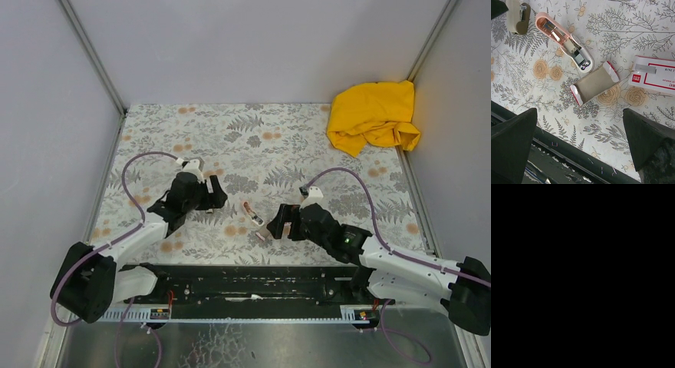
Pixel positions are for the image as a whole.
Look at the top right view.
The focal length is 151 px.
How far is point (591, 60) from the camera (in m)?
0.23
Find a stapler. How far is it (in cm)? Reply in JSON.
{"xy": [564, 40], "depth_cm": 24.1}
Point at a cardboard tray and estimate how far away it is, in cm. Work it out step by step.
Pixel: (594, 82)
Edges: (574, 96), (615, 70)
Size in the image = √((615 − 574)² + (96 − 70)²) = 49 px
Physical size ≈ 7.8 cm
Depth = focal length × physical size ÷ size in the image = 151 × 7.8 ÷ 49 = 24.0 cm
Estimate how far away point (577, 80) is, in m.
0.26
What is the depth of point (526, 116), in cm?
12.1
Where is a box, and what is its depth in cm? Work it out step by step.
Pixel: (661, 74)
Edges: (658, 91), (665, 59)
Size in the image = √((665 − 658)² + (91 − 59)²) = 33 px
Physical size ≈ 3.9 cm
Depth = focal length × physical size ÷ size in the image = 151 × 3.9 ÷ 33 = 17.8 cm
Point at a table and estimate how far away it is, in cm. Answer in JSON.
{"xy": [648, 23], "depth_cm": 20.0}
